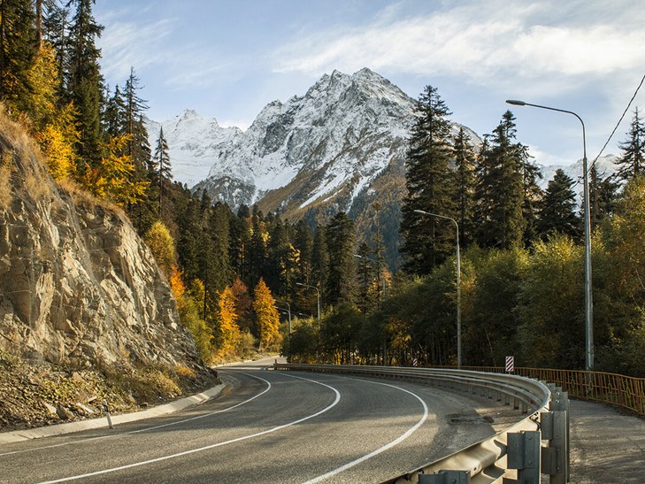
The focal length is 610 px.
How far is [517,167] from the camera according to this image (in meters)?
58.2

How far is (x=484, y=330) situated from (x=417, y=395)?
20.8 meters

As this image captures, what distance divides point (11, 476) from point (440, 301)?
39.5 meters

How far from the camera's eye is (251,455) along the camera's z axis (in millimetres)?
9843

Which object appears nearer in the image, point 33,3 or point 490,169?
point 33,3

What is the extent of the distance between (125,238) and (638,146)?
137ft

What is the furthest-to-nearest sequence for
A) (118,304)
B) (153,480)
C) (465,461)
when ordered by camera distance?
(118,304) > (153,480) > (465,461)

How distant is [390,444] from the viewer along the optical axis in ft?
35.5

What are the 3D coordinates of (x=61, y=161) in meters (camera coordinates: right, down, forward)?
(-11.75, -3.63, 27.31)

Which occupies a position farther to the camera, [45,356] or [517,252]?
[517,252]

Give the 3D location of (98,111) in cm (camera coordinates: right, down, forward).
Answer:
(-1684, -985, 4565)

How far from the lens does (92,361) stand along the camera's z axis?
65.3 feet

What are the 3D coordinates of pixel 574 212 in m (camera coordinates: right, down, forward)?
(25.95, -3.00, 62.83)

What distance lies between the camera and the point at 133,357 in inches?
949

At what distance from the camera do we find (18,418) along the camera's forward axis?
46.1 ft

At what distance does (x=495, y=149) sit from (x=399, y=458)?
4954cm

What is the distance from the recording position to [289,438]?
38.6ft

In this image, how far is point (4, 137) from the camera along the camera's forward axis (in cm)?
2034

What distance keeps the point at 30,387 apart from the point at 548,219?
53.6 m

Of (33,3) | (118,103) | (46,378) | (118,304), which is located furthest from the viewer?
(118,103)

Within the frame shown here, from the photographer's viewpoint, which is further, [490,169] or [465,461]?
[490,169]

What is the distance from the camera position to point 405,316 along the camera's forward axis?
50.3 meters

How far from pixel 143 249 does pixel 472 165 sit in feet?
123
